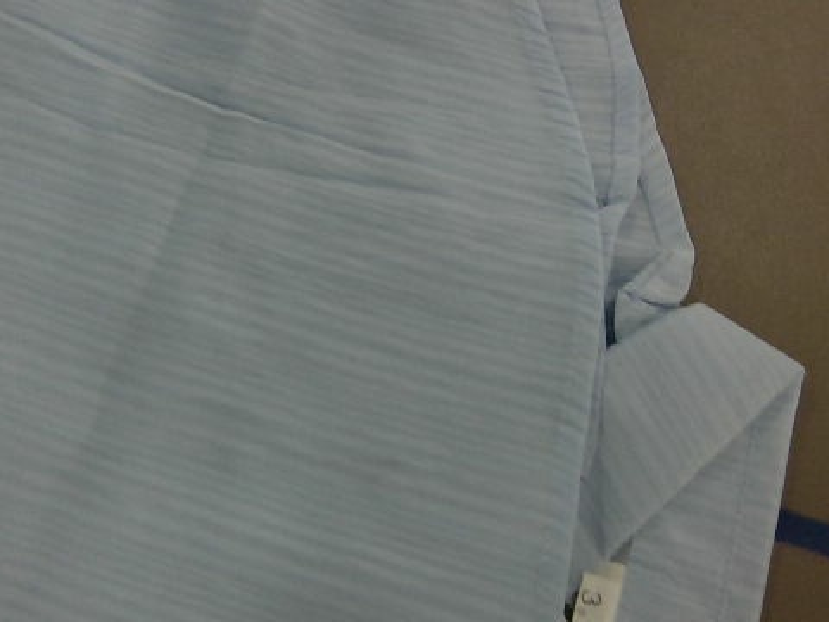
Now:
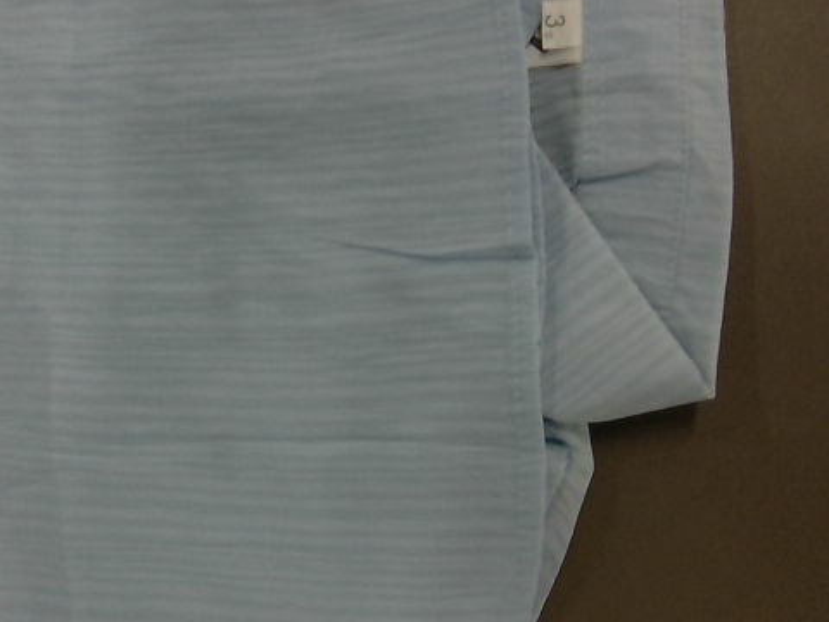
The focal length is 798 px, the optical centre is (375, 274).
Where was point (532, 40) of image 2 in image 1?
[565, 609]
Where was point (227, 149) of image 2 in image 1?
[217, 609]
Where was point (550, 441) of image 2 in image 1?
out of view
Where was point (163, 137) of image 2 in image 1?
[153, 568]
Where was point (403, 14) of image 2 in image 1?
[443, 529]
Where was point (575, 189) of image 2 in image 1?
out of view
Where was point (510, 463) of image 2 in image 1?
out of view
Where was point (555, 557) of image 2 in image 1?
out of view
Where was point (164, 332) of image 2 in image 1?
out of view
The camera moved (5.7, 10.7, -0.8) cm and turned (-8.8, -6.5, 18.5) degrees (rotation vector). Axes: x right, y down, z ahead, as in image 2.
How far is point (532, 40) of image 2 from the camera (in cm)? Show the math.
Same point in image 1: (565, 609)
Lens distortion: small
Corrected for the turn = (565, 609) rotated by (8.8, 6.5, -18.5) degrees = (730, 395)
Parallax in y = 395 - 40 = 355 px
Pixels from centre = 395 - 274 = 121 px
Depth = (focal length · move down - pixels from centre · move ahead) / parallax = (798 · 10.7 - 121 · (-0.8)) / 355 = (8538.6 - (-96.8)) / 355 = 8635.4 / 355 = 24.3 cm
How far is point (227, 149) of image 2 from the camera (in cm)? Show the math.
Same point in image 1: (217, 609)
Lens distortion: small
Corrected for the turn = (217, 609) rotated by (8.8, 6.5, -18.5) degrees = (402, 488)
Parallax in y = 488 - 149 = 339 px
Pixels from centre = 488 - 274 = 214 px
Depth = (focal length · move down - pixels from centre · move ahead) / parallax = (798 · 10.7 - 214 · (-0.8)) / 339 = (8538.6 - (-171.2)) / 339 = 8709.8 / 339 = 25.7 cm
